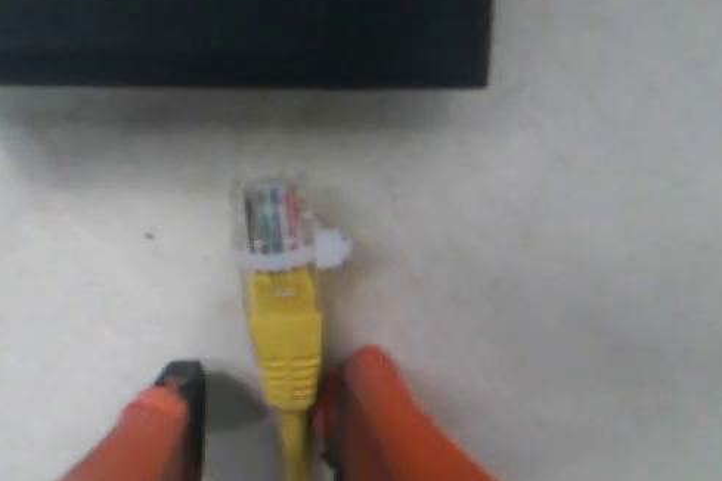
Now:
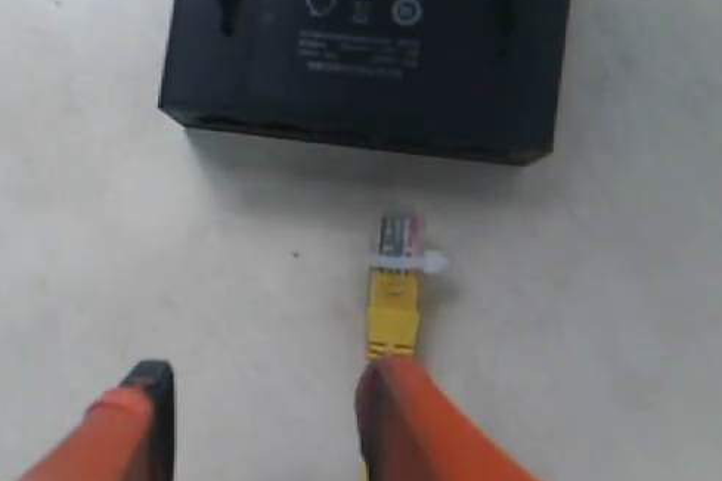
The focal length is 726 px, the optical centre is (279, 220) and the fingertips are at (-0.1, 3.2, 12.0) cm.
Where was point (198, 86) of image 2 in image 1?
out of view
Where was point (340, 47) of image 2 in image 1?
out of view
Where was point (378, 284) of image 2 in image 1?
[258, 288]
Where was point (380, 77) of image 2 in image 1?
out of view
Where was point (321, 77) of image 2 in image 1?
[89, 0]
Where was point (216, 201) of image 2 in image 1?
[22, 173]
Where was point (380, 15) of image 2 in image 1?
out of view
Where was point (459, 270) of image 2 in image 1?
[376, 231]
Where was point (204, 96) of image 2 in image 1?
out of view
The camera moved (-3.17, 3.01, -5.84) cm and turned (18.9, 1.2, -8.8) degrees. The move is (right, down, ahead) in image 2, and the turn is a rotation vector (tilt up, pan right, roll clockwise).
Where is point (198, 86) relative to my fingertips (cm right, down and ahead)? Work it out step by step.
Same point in image 1: out of view, so can't triangulate
Depth by eye ≈ 15.5 cm
Right of the camera = (x − centre x) × depth / focal length = (198 − 279) × 15.5 / 726 = -1.7 cm
Down from the camera = (y − centre y) × depth / focal length = (86 − 220) × 15.5 / 726 = -2.9 cm
From the fingertips = (right, down, depth) − fingertips = (-1.7, -2.9, 15.5) − (-0.1, 3.2, 12.0) = (-1.6, -6.1, 3.5) cm
Between the fingers? no
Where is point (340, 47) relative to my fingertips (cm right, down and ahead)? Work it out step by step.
Same point in image 1: out of view, so can't triangulate
Depth by eye ≈ 15.2 cm
Right of the camera = (x − centre x) × depth / focal length = (340 − 279) × 15.2 / 726 = 1.3 cm
Down from the camera = (y − centre y) × depth / focal length = (47 − 220) × 15.2 / 726 = -3.6 cm
From the fingertips = (right, down, depth) − fingertips = (1.3, -3.6, 15.2) − (-0.1, 3.2, 12.0) = (1.4, -6.8, 3.2) cm
Between the fingers? no
